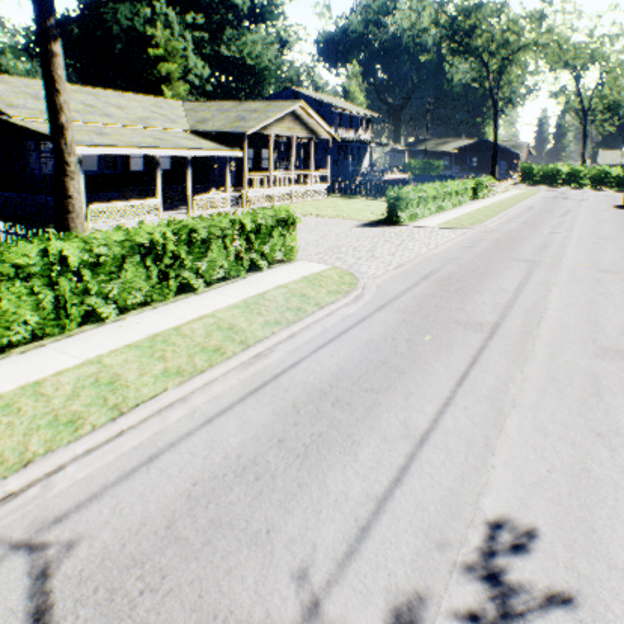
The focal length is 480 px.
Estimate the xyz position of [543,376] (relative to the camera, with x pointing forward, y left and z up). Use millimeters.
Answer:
(8223, -4034, -1079)

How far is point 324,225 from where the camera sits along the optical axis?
2367cm

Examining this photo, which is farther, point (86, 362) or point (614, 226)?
point (614, 226)

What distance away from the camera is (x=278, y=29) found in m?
62.6

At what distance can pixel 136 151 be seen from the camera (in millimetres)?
21676

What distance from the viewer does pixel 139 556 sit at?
491cm

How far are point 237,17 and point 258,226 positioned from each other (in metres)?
60.0

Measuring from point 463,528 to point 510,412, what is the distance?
258 cm

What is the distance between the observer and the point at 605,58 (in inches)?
2472

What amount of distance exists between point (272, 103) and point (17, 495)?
30.2 metres

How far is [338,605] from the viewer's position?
4.36 m

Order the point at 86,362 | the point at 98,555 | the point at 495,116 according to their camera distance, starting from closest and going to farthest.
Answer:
the point at 98,555 → the point at 86,362 → the point at 495,116

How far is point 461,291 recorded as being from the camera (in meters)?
13.0

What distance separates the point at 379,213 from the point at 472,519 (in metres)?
25.2

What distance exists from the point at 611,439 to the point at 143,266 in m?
9.32

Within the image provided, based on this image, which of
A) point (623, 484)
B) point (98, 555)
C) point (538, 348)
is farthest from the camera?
point (538, 348)

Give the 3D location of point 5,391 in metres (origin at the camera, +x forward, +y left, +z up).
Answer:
(7.62, 4.33, -1.05)

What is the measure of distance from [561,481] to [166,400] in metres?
5.29

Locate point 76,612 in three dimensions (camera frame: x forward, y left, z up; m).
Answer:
(4.42, 1.83, -2.32)

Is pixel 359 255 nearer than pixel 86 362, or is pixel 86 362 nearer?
pixel 86 362

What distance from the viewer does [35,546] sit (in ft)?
16.7

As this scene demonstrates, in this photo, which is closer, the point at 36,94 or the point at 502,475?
the point at 502,475

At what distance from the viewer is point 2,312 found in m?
8.46
